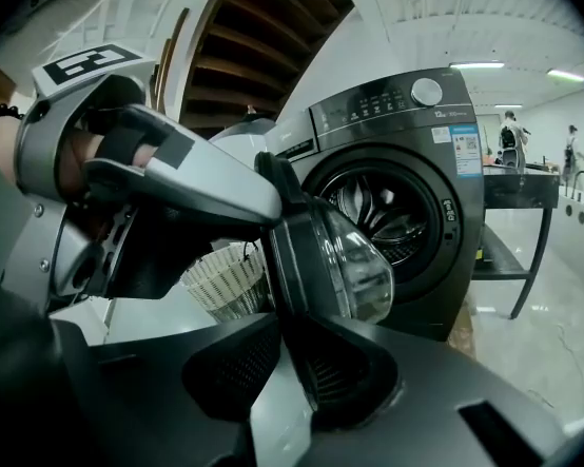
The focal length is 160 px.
The spot at pixel 288,97 is how far from the washing machine located at 424,192? (Unit: cm) Reply in plain English.
Answer:
Straight line: 208.3 centimetres.
The spot at pixel 312,195 is how far from the spot at pixel 219,142? (Unit: cm) Reply in plain English.
Answer:
Straight line: 65.7 centimetres.
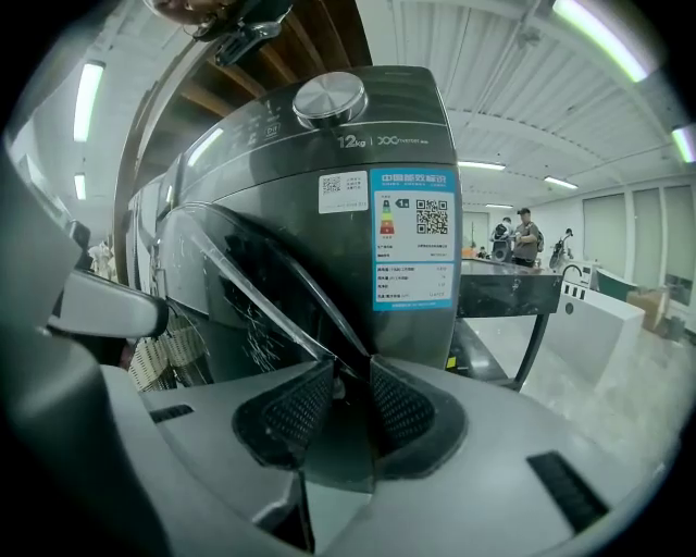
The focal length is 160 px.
The spot at pixel 469,373 is how far from the dark grey washing machine located at 370,164? (Unit: cm) Reply in plain English.
Answer:
Straight line: 93.8 centimetres.
The spot at pixel 251,227 is how far from the spot at pixel 444,308? (Unit: cm) Reply in plain English.
Answer:
Straight line: 18.2 centimetres.
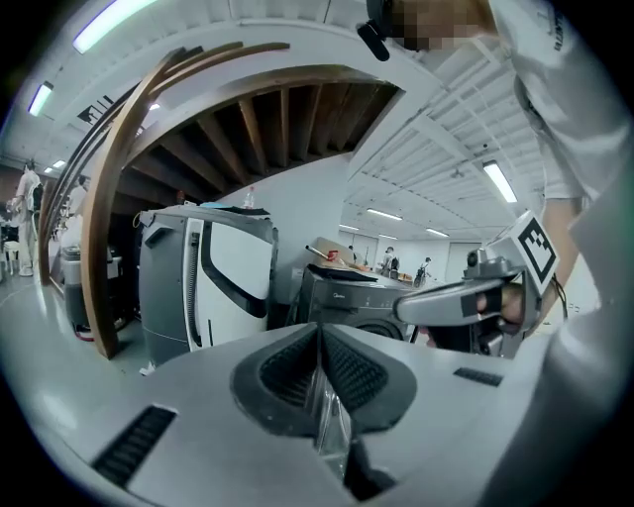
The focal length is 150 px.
The machine located at 347,298 is how far from the spot at pixel 451,208? (Unit: cm) Reply in plain English.
Answer:
Straight line: 431.6 centimetres.
The spot at pixel 308,198 is how far from the spot at pixel 454,264? (Unit: cm) Reply in plain English.
Answer:
Straight line: 602.5 centimetres.
